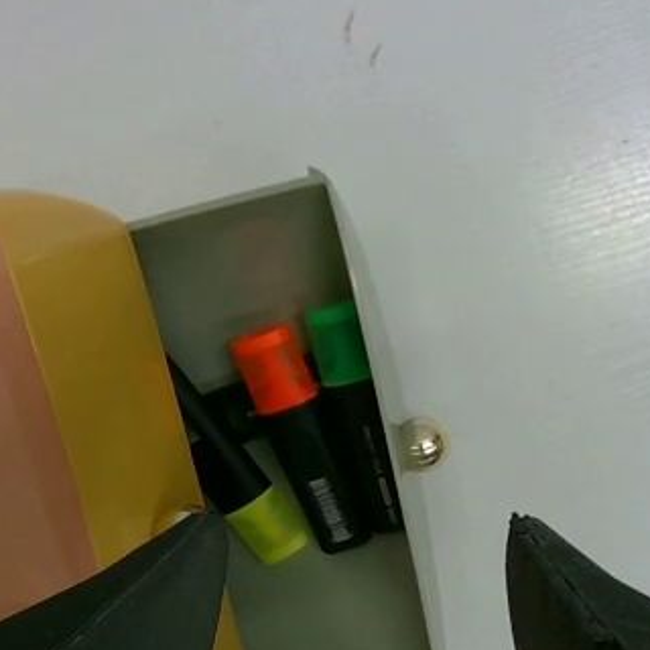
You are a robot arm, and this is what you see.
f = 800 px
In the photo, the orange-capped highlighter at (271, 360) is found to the left of the gripper.
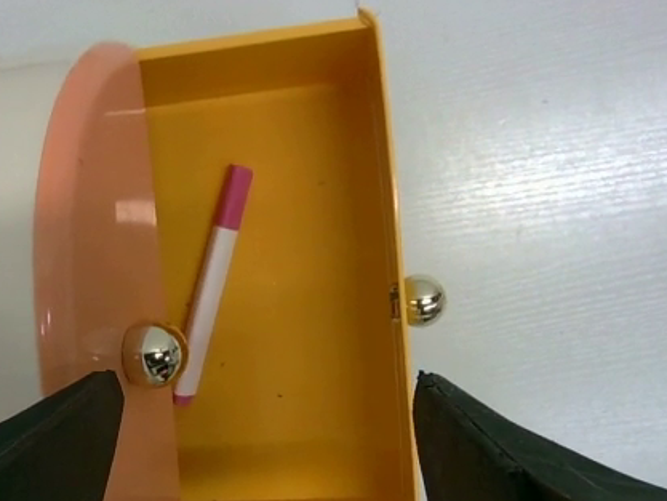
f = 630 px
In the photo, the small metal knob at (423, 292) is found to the right of the gripper.
